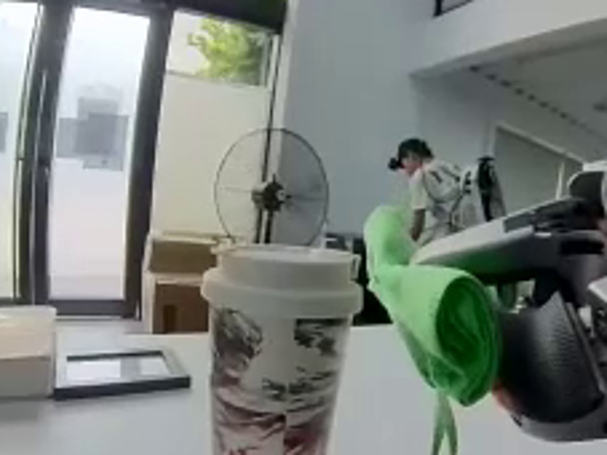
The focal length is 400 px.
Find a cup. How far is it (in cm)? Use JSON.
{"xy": [279, 303], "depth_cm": 18.6}
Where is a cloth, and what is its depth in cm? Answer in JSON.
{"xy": [439, 314], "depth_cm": 17.4}
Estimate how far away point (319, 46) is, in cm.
297.9
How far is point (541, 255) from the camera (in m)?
0.185
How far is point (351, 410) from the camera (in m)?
0.445
